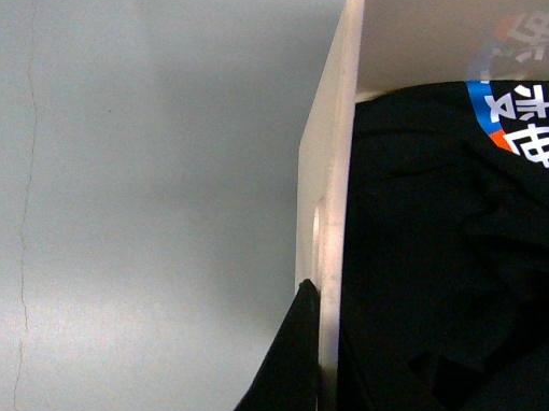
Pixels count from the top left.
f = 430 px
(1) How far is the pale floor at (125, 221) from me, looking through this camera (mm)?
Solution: approx. 336 mm
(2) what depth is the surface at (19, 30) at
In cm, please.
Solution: approx. 34.7 cm
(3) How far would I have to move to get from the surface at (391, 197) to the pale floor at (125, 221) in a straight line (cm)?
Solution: approx. 20.2 cm
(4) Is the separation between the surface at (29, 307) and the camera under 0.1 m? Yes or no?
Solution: no
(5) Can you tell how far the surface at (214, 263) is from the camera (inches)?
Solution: approx. 13.2 in
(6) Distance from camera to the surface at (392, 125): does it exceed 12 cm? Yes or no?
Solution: yes
